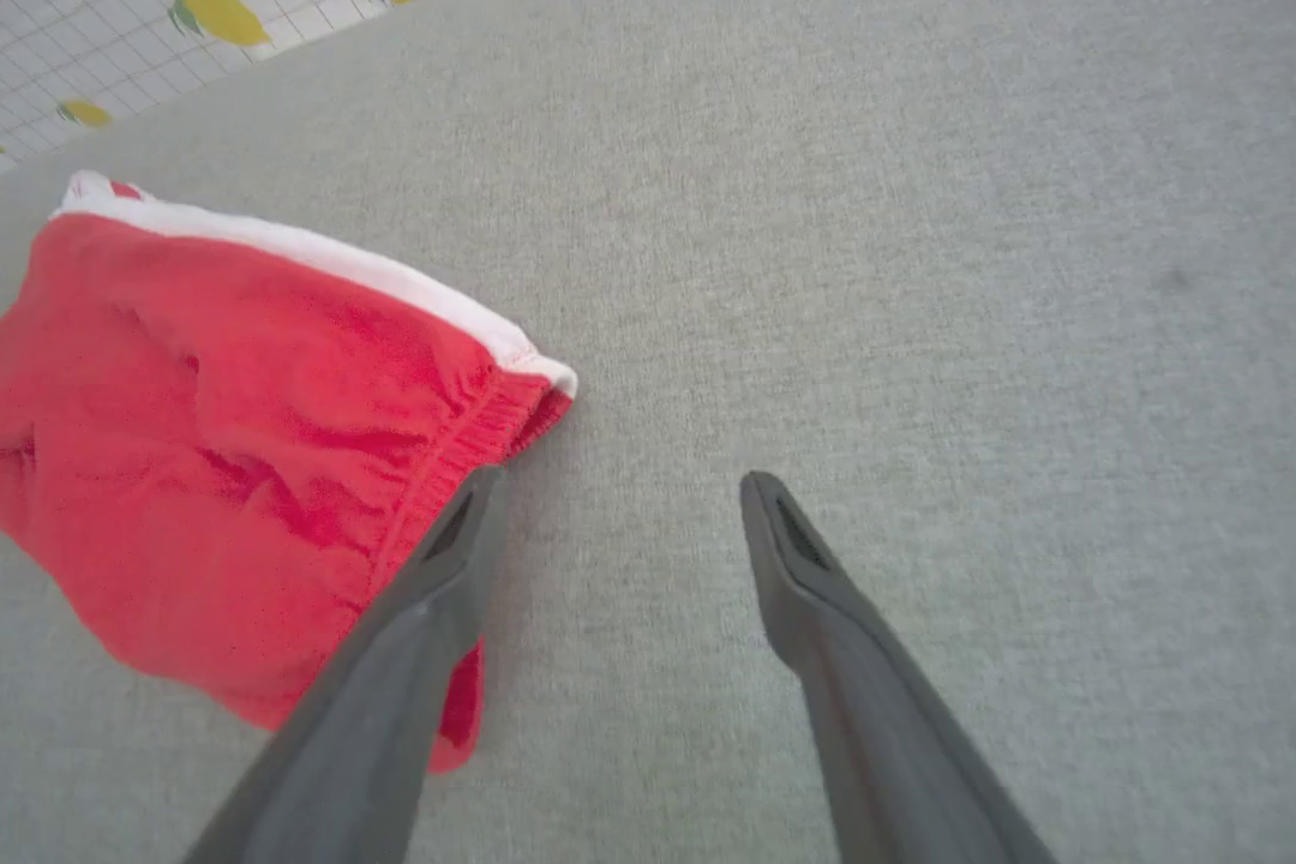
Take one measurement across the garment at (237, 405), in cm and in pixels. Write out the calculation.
Real span ≈ 14.2 cm
Opposite edges: (83, 620), (352, 248)
Apparent span = √((352 - 83)² + (620 - 248)²) = 459 px
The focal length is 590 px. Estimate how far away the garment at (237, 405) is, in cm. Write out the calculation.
Distance = focal length × real span / apparent span = 590 × 14.2 / 459 = 18.3 cm
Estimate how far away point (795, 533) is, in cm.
9.2
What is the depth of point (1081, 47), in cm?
17.8
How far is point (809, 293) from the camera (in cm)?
16.7
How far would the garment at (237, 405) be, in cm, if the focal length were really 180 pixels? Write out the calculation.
Distance = focal length × real span / apparent span = 180 × 14.2 / 459 = 5.6 cm
